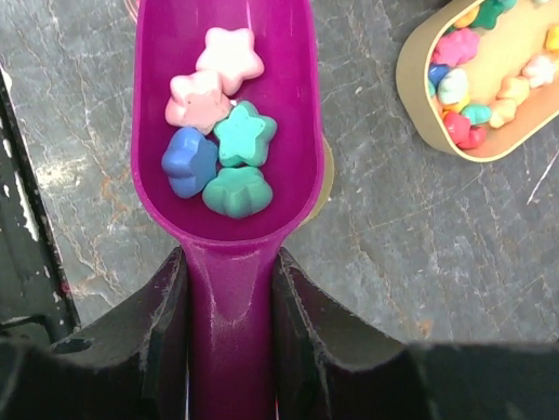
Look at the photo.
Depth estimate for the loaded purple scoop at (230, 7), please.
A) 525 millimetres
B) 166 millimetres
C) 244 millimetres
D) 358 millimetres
B)
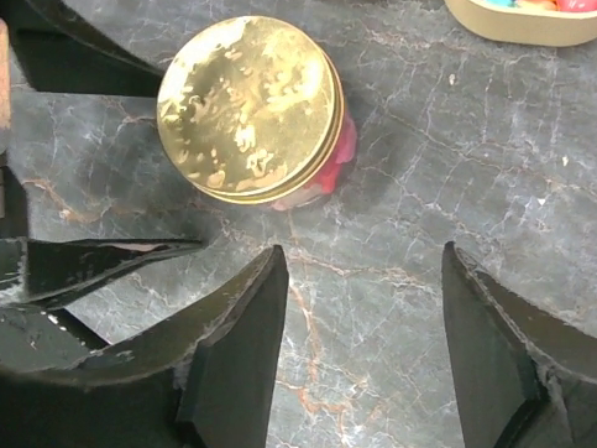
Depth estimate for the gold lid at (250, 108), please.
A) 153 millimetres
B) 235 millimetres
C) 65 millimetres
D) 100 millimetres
B)
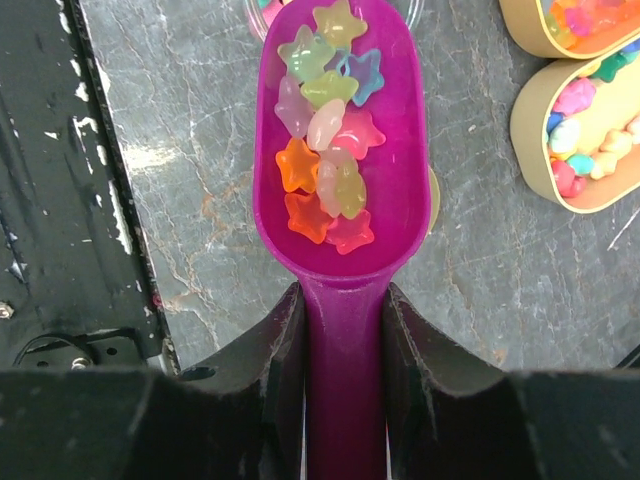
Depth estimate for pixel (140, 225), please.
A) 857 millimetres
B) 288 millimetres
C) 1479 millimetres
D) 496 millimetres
B)
